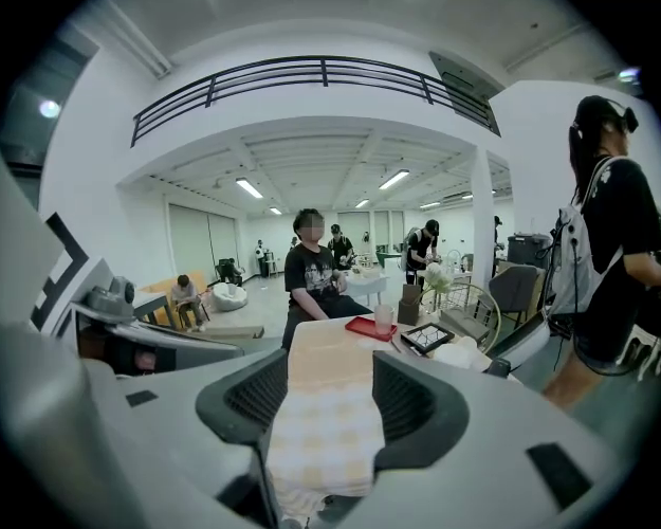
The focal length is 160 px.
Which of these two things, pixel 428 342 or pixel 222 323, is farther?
pixel 222 323

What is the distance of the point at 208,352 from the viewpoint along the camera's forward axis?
0.287ft

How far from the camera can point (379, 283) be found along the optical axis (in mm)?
2220

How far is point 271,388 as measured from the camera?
7.1cm

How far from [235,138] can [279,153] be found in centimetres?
90.8

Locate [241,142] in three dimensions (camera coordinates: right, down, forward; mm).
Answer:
(-1195, -1663, 1701)

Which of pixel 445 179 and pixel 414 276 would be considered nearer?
pixel 414 276

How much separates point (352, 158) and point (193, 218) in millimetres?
3982

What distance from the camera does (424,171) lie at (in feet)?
10.66

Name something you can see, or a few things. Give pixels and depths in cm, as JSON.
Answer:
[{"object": "cup", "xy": [384, 318], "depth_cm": 56.4}]

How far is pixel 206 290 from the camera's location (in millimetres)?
3087

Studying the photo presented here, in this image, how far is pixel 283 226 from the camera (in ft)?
17.19

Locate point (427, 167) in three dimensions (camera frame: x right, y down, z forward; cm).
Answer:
(221.0, -222.2, 301.1)

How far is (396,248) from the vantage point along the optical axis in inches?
203.45

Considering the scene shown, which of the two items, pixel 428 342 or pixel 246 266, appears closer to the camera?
pixel 428 342

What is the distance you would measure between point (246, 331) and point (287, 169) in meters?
3.02

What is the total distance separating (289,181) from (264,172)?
2.359 ft

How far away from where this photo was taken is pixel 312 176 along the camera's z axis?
3334 mm
